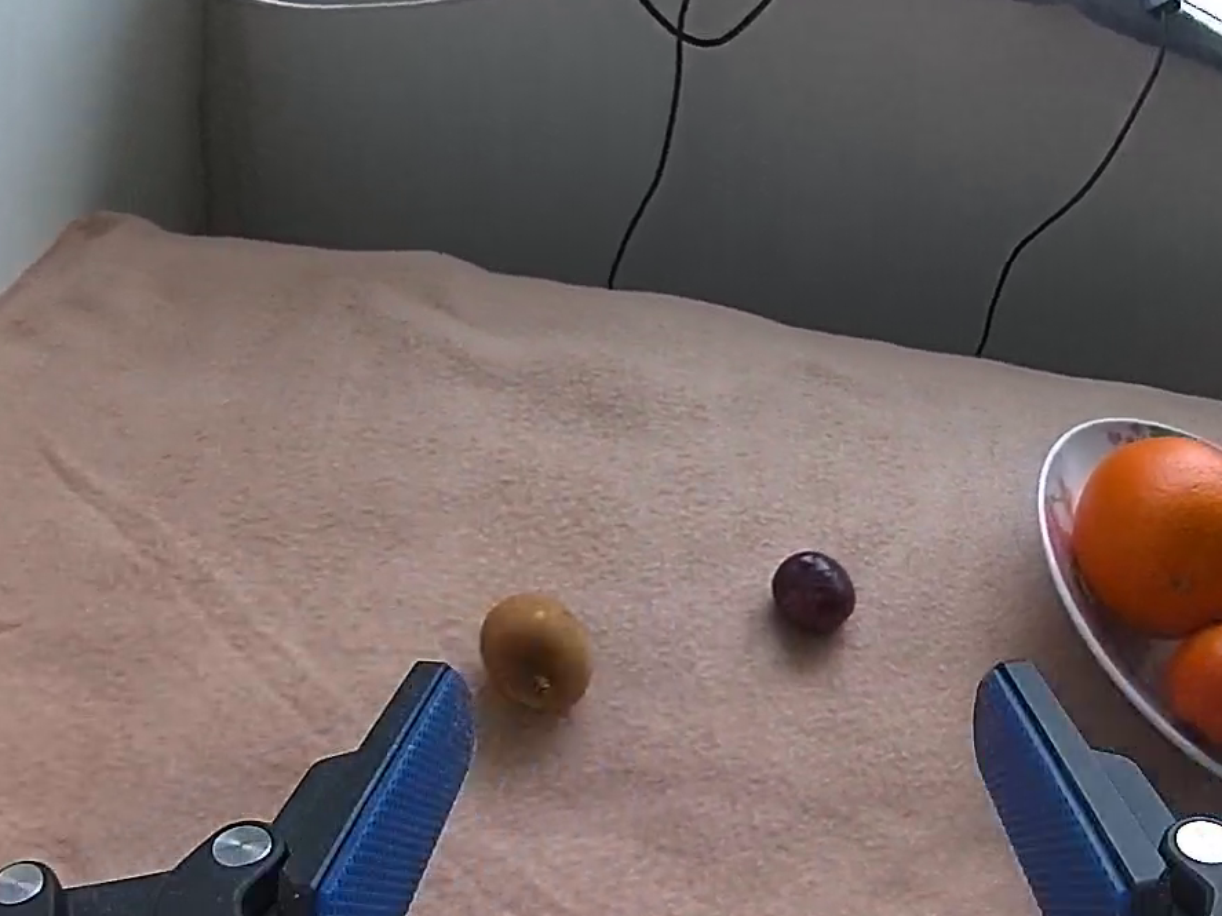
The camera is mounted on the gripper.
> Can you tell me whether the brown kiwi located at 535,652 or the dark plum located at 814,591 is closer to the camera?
brown kiwi
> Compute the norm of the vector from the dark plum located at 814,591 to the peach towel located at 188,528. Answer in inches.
7.2
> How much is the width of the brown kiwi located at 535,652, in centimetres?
2.7
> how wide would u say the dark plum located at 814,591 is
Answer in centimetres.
2.5
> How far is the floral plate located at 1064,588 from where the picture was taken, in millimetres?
237
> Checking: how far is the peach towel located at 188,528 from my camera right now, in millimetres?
208
